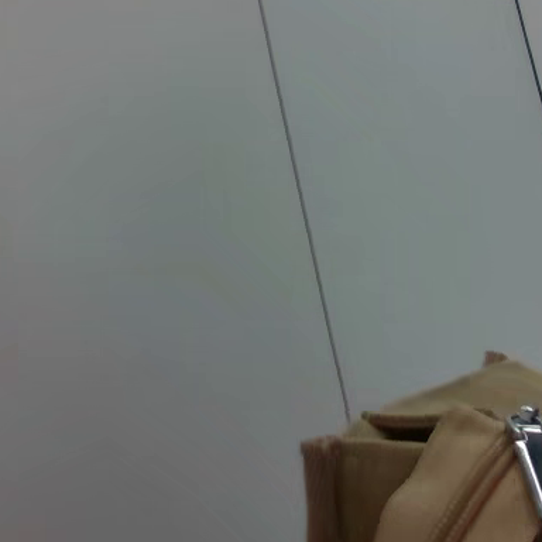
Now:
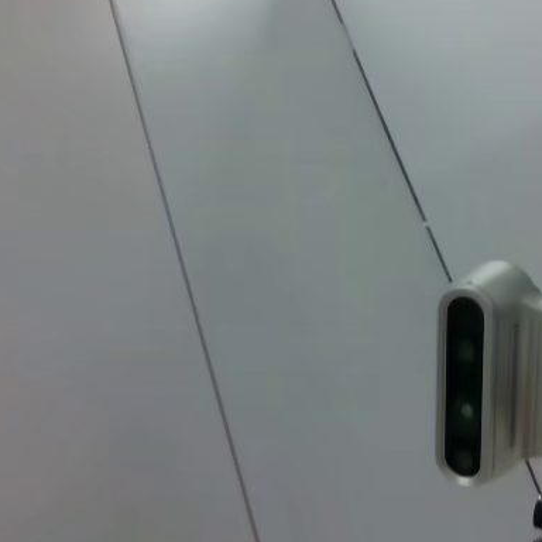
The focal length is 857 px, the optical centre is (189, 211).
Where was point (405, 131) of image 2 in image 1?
out of view
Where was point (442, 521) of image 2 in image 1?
[478, 237]
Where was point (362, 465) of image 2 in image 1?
[410, 180]
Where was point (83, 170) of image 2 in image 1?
out of view
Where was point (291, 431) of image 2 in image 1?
[347, 142]
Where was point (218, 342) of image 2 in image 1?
[284, 49]
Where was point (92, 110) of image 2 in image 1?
out of view
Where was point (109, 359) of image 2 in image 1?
[179, 54]
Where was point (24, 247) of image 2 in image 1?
out of view
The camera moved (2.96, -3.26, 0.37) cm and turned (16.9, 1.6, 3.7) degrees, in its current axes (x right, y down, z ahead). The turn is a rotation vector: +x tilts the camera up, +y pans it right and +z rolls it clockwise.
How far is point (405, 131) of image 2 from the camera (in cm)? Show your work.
Same point in image 1: out of view, so can't triangulate
Depth: about 100.1 cm
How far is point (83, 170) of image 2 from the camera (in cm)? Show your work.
Same point in image 1: out of view, so can't triangulate
Depth: about 65.8 cm
